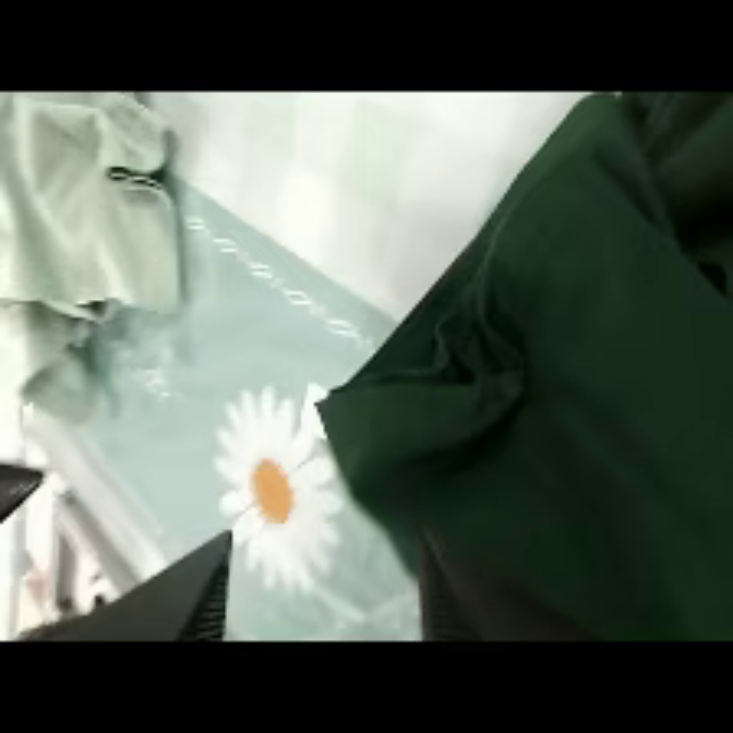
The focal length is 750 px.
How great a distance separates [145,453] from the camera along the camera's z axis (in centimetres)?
55.8

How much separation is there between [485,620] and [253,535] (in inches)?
12.64

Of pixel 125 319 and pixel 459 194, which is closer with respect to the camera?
pixel 459 194

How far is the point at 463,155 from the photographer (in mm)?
283

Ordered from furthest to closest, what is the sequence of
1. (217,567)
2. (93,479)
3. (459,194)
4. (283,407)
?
(93,479) > (283,407) > (459,194) > (217,567)

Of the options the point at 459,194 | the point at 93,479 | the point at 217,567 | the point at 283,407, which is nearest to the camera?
the point at 217,567

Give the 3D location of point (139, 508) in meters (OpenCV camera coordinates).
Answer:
(-0.139, 0.079, 0.583)

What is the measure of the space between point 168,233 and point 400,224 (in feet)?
0.645

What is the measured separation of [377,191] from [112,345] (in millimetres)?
309

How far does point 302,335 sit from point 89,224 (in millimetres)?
179

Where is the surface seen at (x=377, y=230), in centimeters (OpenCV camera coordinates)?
(2.6, -7.7, 32.7)

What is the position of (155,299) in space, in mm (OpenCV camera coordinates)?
(-102, -67, 469)

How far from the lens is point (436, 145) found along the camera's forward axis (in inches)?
11.49

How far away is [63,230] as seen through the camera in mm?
478

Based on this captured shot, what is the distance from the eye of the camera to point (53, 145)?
466 mm

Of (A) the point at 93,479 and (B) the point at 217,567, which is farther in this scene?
(A) the point at 93,479

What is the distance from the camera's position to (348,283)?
34.8 cm

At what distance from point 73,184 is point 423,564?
38.5 cm

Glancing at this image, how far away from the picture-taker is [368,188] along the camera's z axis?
0.327 m

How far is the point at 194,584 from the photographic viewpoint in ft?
0.515

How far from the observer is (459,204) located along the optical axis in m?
0.290

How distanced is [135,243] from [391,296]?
0.205 m

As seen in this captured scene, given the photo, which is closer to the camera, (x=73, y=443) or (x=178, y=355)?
(x=178, y=355)
